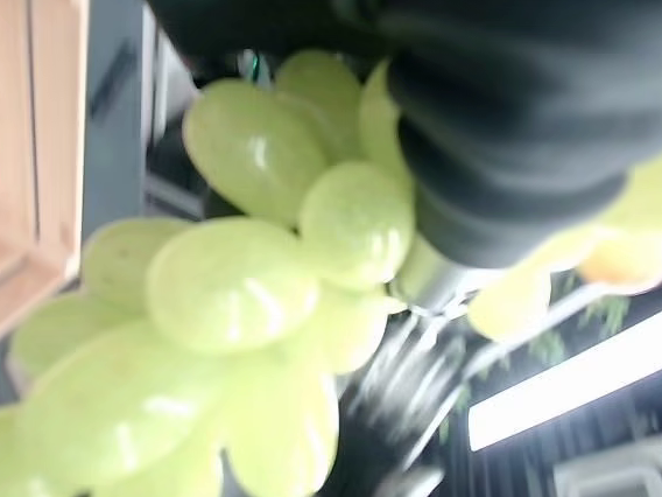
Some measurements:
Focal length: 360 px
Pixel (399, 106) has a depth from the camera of 6.5 cm.
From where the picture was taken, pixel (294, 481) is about 7.3 cm away.
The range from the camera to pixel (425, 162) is 6.5 cm.
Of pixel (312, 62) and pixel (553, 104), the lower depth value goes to pixel (553, 104).
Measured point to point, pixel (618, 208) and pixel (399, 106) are 4.7 cm apart.
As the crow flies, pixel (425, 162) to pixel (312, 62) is 4.1 cm.
